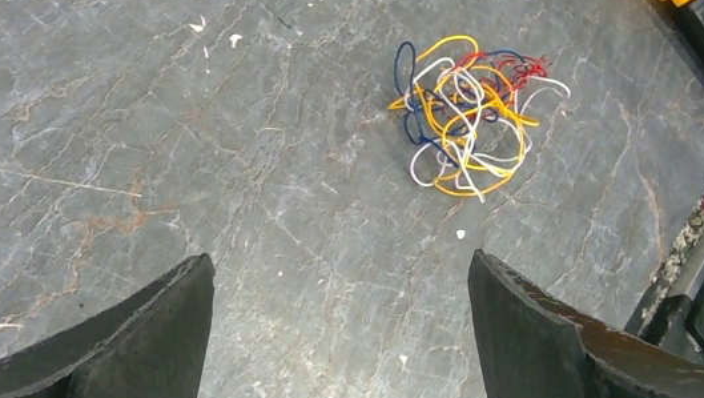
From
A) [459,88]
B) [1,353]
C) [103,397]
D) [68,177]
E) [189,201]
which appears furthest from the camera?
[459,88]

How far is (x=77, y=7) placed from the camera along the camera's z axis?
13.26 inches

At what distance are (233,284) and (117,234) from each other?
70 mm

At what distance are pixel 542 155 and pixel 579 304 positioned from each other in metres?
0.12

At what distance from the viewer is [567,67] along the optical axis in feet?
1.64

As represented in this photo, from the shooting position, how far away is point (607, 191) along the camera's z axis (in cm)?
48.1

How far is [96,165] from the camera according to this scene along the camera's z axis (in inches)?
12.56

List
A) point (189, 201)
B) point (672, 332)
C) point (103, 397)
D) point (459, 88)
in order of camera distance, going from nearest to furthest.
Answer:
point (103, 397), point (189, 201), point (459, 88), point (672, 332)

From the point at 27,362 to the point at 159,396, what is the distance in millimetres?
29

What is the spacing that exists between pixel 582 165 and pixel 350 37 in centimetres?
22.1

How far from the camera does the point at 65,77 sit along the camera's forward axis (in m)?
0.32

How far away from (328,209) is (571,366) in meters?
0.29

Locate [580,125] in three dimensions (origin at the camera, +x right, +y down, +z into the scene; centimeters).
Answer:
(19.5, -6.2, 48.8)

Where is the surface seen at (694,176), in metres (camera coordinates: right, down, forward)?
(0.319, -0.021, 0.533)

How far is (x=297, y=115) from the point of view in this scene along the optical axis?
37.9 centimetres

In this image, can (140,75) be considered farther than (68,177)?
Yes

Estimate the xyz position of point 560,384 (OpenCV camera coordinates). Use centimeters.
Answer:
(3.2, 2.8, 8.7)

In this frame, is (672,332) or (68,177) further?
(672,332)

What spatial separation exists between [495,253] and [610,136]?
0.571 ft

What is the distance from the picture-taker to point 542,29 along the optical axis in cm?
49.8

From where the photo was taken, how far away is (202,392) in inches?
12.31

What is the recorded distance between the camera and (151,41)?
0.35 meters

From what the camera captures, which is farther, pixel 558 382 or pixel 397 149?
pixel 397 149
